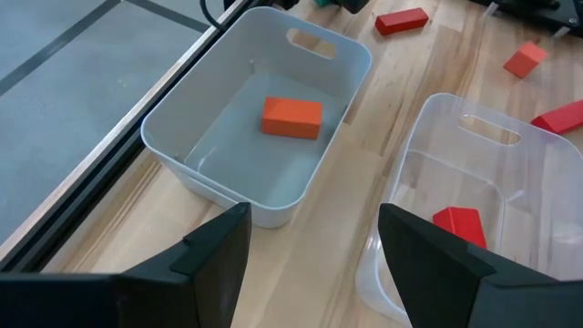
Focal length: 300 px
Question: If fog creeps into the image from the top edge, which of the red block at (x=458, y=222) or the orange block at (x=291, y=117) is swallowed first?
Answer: the orange block

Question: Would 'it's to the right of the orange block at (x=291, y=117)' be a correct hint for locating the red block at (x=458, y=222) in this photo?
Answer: yes

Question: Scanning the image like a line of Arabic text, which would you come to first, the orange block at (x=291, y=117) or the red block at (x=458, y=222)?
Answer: the red block

